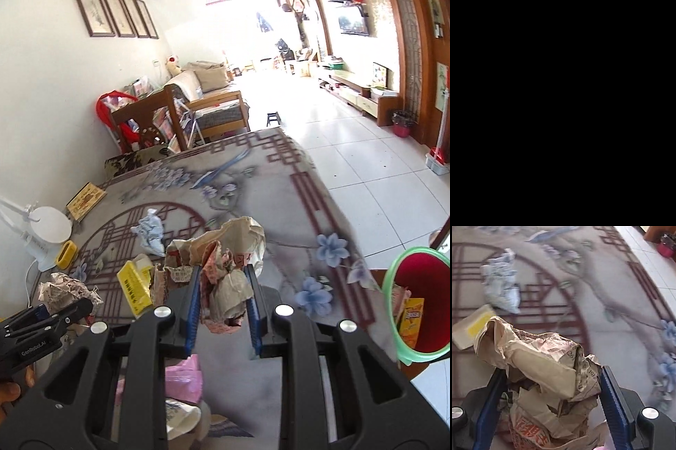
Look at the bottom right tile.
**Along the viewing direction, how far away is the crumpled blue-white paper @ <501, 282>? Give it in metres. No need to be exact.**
Maybe 0.29 metres.

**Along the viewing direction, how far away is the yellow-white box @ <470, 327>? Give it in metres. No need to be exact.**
Maybe 0.24 metres.

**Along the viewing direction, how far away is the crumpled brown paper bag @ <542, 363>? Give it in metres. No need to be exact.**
Maybe 0.09 metres.

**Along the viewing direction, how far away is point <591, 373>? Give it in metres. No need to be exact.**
Maybe 0.11 metres.

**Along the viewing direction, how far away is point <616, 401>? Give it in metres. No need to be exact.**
Maybe 0.09 metres.

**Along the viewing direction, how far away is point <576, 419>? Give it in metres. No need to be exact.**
Maybe 0.10 metres.

